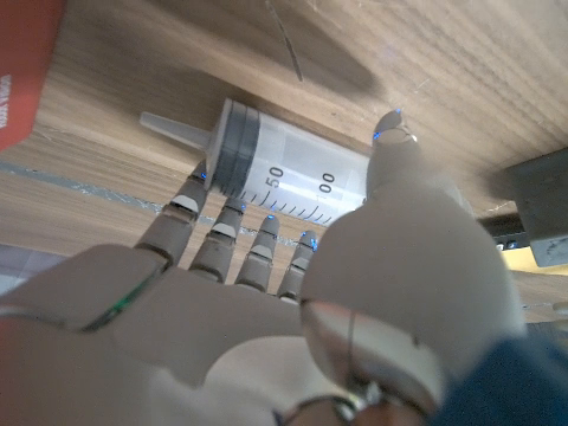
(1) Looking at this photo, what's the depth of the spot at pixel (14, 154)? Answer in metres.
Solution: approximately 0.210 m
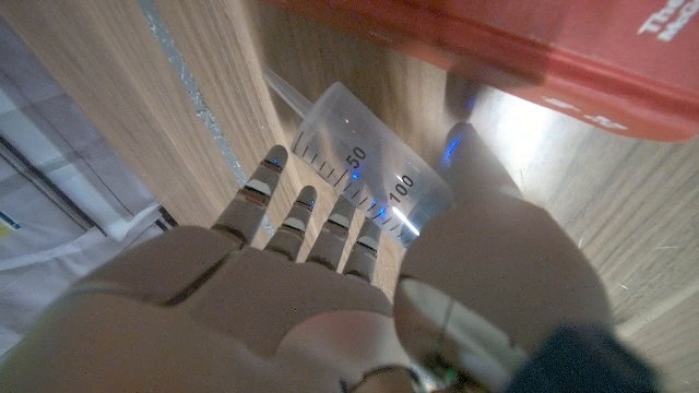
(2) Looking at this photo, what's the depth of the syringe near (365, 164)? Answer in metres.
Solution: approximately 0.127 m
